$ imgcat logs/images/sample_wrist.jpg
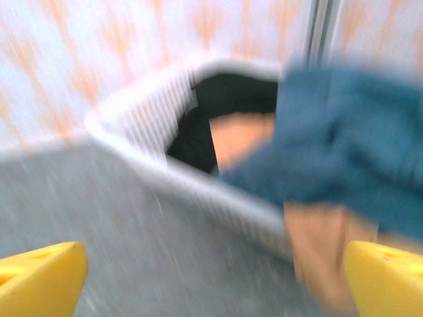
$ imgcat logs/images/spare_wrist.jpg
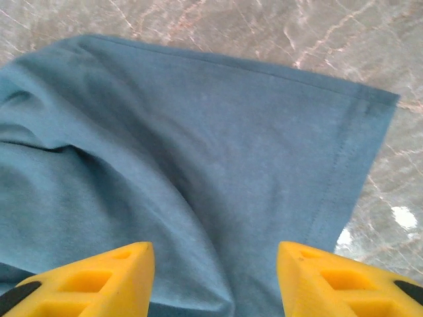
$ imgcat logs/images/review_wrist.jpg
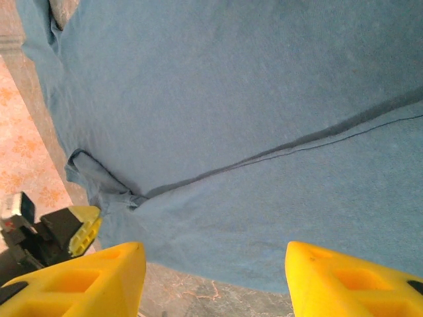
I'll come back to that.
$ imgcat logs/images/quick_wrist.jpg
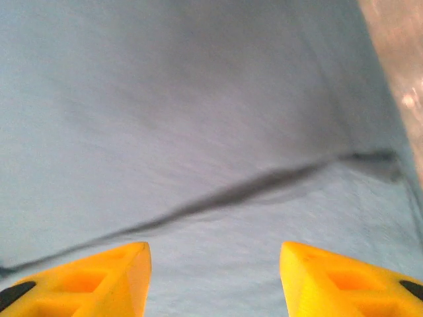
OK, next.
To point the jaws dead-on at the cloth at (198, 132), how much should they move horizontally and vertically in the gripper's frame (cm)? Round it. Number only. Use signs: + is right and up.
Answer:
(-1, 3)
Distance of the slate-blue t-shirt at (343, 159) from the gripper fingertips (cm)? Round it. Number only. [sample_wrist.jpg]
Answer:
13
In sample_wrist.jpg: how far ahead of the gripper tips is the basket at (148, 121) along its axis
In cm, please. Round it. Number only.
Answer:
29
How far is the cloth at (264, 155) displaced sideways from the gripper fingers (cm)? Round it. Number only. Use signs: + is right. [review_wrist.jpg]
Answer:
4
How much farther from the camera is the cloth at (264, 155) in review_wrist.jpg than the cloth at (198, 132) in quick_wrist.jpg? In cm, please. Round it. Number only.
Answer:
6
